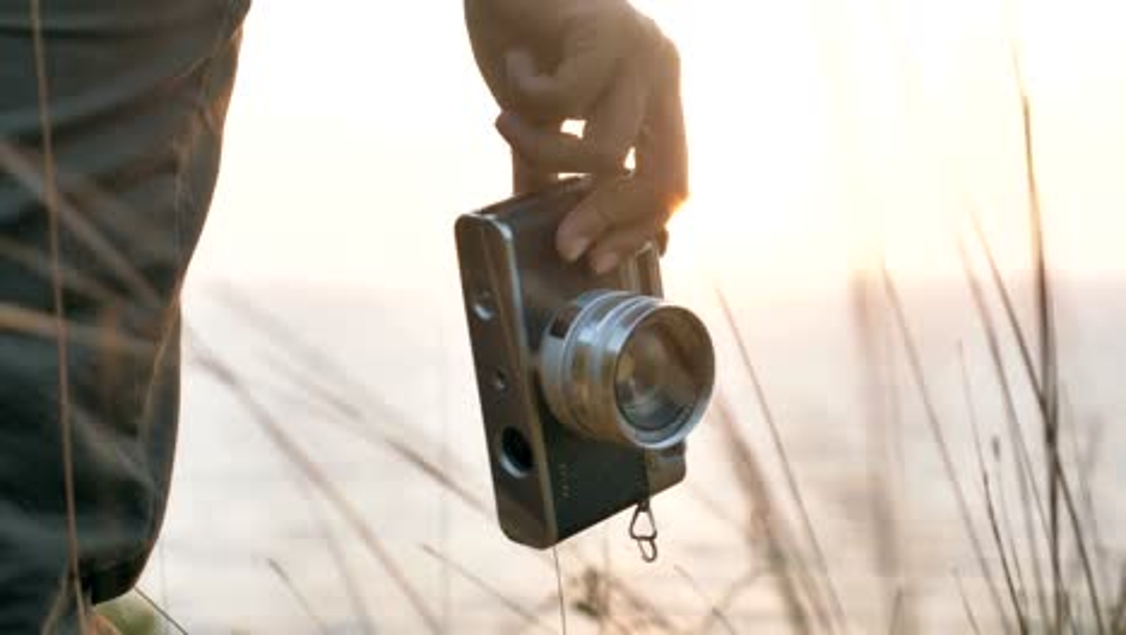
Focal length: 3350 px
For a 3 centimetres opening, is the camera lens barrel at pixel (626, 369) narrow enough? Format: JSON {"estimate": false}
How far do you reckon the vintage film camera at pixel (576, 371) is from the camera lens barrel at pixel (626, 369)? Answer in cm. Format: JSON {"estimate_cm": 4.1}
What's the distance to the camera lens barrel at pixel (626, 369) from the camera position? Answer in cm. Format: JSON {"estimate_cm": 126.6}
